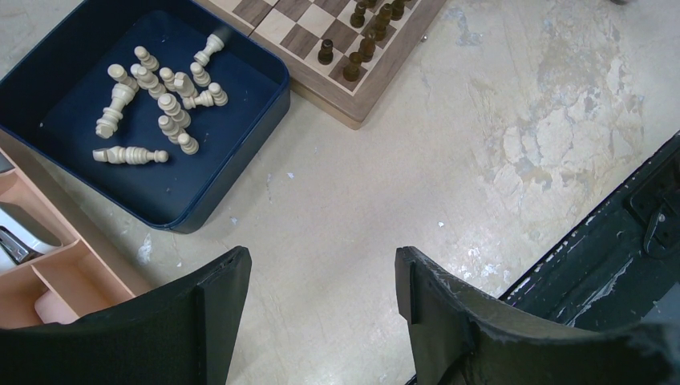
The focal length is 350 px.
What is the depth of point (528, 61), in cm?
41.8
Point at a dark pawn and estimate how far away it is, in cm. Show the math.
Position in the image: (350, 71)
Edge pixels: (350, 81), (354, 52)
Size in the image = √((354 - 350)² + (81 - 52)²) = 29 px
Real size ≈ 2.8 cm
Depth = focal length · real size / size in the image = 350 · 2.8 / 29 = 33.8 cm
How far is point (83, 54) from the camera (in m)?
0.32
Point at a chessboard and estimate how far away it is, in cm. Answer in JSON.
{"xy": [289, 24], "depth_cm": 35.5}
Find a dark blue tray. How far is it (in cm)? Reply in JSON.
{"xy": [55, 90], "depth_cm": 32.1}
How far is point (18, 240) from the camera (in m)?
0.26
